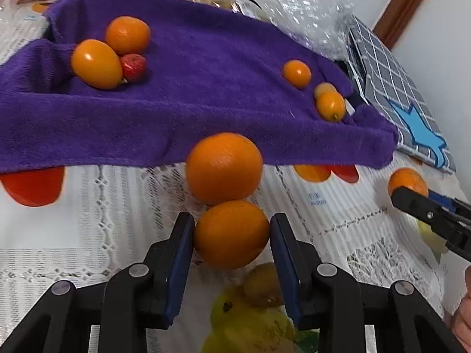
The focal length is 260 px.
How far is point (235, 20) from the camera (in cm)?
30.9
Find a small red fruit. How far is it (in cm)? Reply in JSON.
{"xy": [134, 65], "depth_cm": 17.9}
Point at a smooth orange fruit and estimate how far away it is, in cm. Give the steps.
Position in the image: (225, 163)
Edge pixels: (186, 174), (262, 160)
Span in the image = √((262 - 186)² + (174 - 160)²) = 77 px
Physical span ≈ 4.1 cm
Depth = focal length × physical span / span in the image = 260 × 4.1 / 77 = 13.8 cm
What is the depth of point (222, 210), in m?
0.12
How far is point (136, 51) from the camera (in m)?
0.21
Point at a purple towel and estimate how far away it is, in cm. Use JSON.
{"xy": [215, 63], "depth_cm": 26.0}
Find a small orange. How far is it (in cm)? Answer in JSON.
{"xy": [127, 34], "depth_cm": 19.4}
